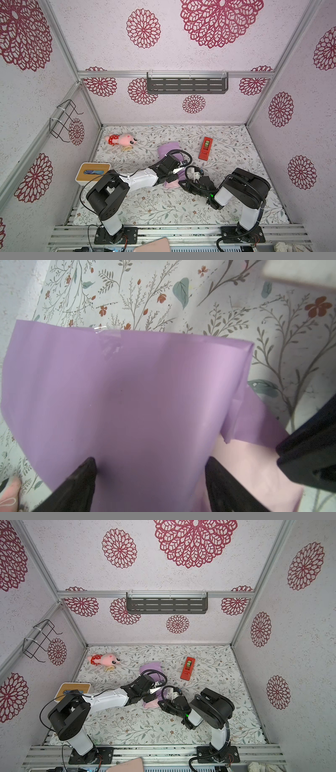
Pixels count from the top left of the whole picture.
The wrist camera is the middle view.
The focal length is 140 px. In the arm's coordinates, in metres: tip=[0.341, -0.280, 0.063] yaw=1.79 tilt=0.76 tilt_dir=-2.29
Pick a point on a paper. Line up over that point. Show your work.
Paper: pixel (128, 390)
Going straight down, the gripper lands at: (151, 466)
Error right in the image ≈ -0.004 m
Error up in the image ≈ 0.046 m
Image right, in the arm's axes = (cos(yaw), sin(yaw)) = (cos(1.79), sin(1.79)) = (-0.217, 0.976)
Image up, in the arm's axes = (-sin(yaw), cos(yaw)) = (-0.976, -0.217)
Move = error right × image right + error up × image up = -0.004 × (-0.217, 0.976) + 0.046 × (-0.976, -0.217) = (-0.044, -0.014) m
New position = tip + move = (0.341, -0.280) + (-0.044, -0.014) = (0.297, -0.294) m
Length of the move = √((-0.044)² + (-0.014)²) = 0.046 m
Lined up already (within 0.02 m)? 0.046 ≥ 0.02, so no
